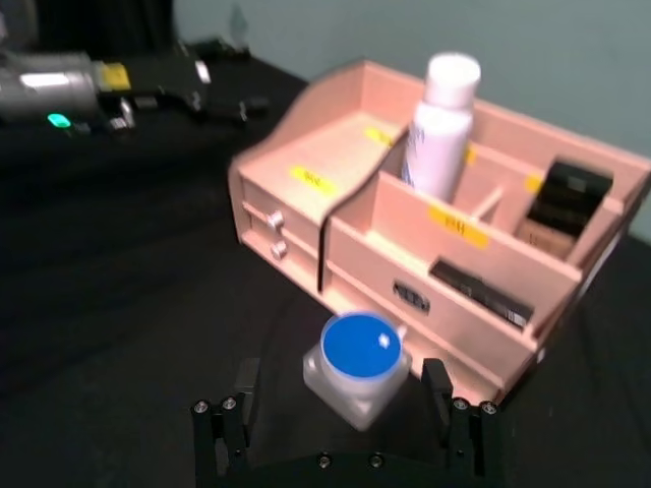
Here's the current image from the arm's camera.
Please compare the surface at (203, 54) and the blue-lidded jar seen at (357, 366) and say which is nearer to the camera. The blue-lidded jar seen at (357, 366) is closest.
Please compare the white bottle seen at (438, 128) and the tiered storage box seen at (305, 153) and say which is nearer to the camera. The white bottle is closest.
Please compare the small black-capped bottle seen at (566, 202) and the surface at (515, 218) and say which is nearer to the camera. The small black-capped bottle seen at (566, 202) is closest.
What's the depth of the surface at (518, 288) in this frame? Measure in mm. Looks like 281 mm.
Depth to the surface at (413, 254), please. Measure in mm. About 337 mm.
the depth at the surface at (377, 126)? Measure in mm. Somewhere near 427 mm.
